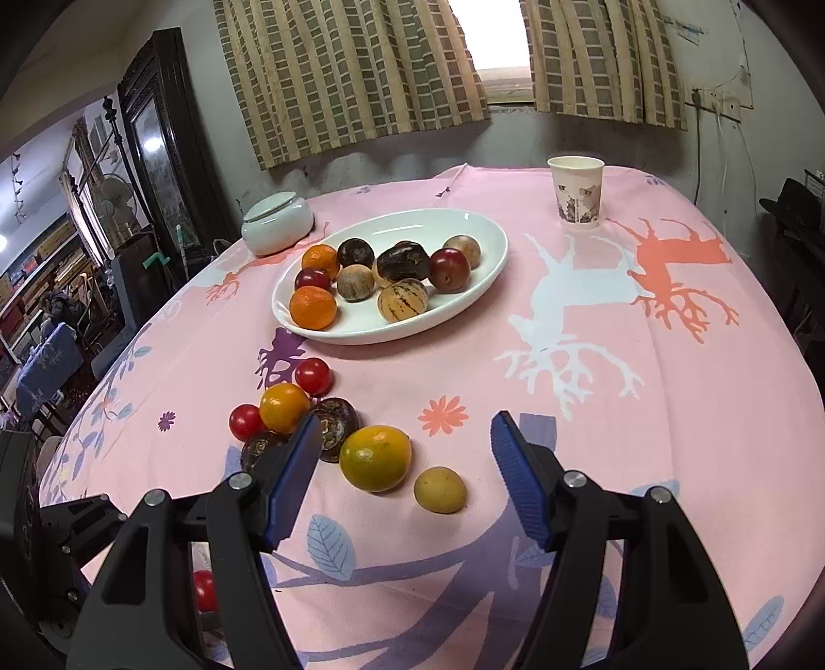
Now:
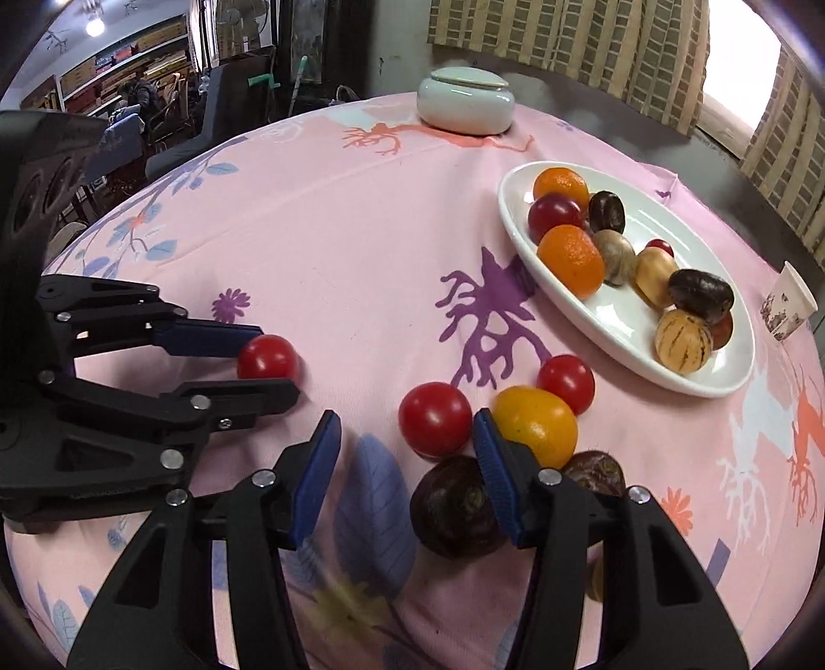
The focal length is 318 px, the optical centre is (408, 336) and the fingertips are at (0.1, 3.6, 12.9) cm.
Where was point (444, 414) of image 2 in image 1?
[245, 417]
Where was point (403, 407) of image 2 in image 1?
[231, 423]
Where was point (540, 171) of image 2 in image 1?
[303, 257]
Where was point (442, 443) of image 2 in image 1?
[246, 430]
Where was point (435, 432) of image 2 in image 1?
[242, 427]
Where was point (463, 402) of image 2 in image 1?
[255, 410]
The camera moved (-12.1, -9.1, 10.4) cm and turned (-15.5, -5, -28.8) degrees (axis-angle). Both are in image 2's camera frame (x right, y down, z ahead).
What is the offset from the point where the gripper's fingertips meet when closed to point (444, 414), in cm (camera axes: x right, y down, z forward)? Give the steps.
In image 1: (245, 417)
Lens distortion: too large to triangulate
Depth by eye ~ 11.9 cm
Right of the camera = (x - centre x) * depth / focal length = (444 - 408) * 11.9 / 318 = 1.3 cm
Down from the camera = (y - centre y) * depth / focal length = (414 - 336) * 11.9 / 318 = 2.9 cm
From the fingertips = (right, down, depth) - fingertips = (1.3, 2.9, 11.9) - (0.1, 3.6, 12.9) = (1.2, -0.7, -1.0) cm
Between the fingers? yes
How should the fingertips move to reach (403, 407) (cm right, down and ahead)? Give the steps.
In image 1: (231, 423)
Lens distortion: large, but it mostly cancels out here
Without the rotation = (231, 423) rotated by (15.5, 5, 28.8) degrees = (267, 252)
Disparity in y = 252 - 407 = -155 px
Pixels from centre = 252 - 336 = -84 px
Depth = (focal length * move down - pixels from centre * move ahead) / disparity = (318 * (-9.1) - (-84) * 10.4) / (-155) = (-2893.8 - (-873.6)) / (-155) = -2020.2 / (-155) = 13.0 cm
Right of the camera = (x - centre x) * depth / focal length = (403 - 408) * 13.0 / 318 = -0.2 cm
Down from the camera = (y - centre y) * depth / focal length = (407 - 336) * 13.0 / 318 = 2.9 cm
From the fingertips = (right, down, depth) - fingertips = (-0.2, 2.9, 13.0) - (0.1, 3.6, 12.9) = (-0.3, -0.7, 0.1) cm
Between the fingers? yes
